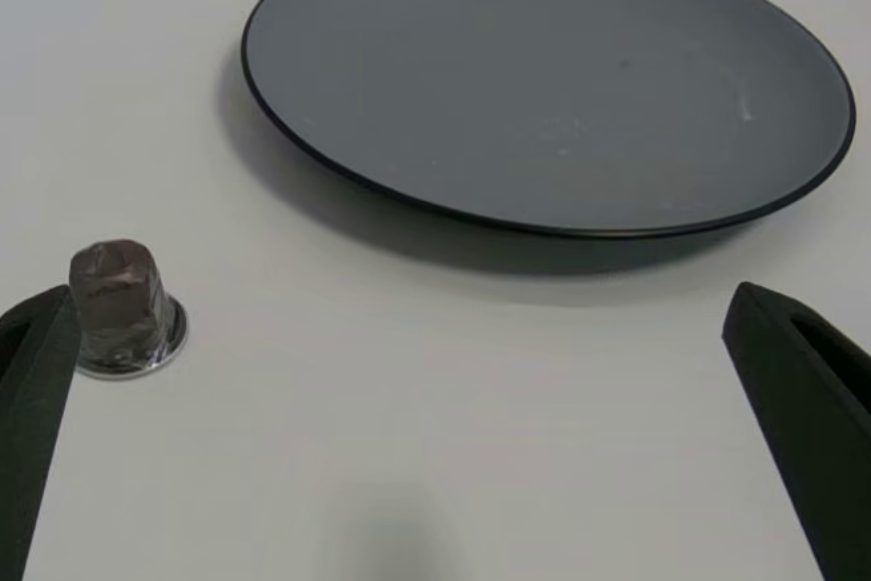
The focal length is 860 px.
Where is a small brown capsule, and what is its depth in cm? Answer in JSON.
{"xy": [121, 305], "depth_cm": 22.4}
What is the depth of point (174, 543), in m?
0.201
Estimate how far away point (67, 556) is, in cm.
19.8
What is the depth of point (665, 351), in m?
0.248
